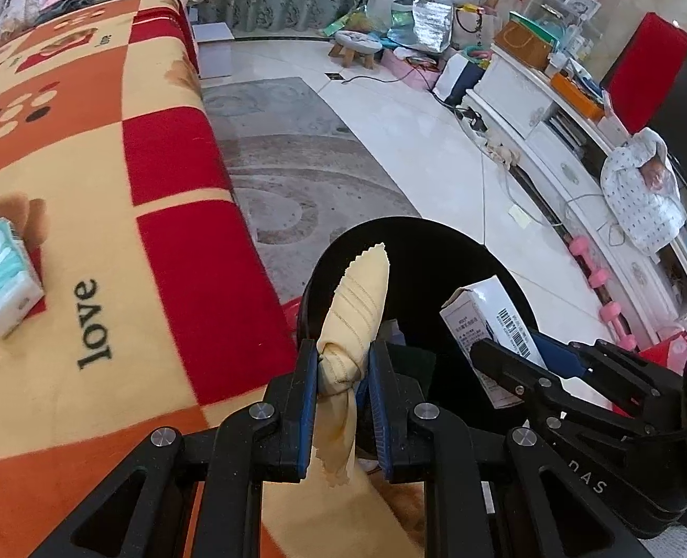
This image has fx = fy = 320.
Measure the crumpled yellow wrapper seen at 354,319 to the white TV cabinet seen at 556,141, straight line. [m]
1.502 m
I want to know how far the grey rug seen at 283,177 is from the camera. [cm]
90.4 cm
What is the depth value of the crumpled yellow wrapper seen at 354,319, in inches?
4.6 in
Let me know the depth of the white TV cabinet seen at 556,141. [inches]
43.7 in
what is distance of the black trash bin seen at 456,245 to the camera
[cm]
28.0 cm
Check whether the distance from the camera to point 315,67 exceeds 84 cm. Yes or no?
Yes
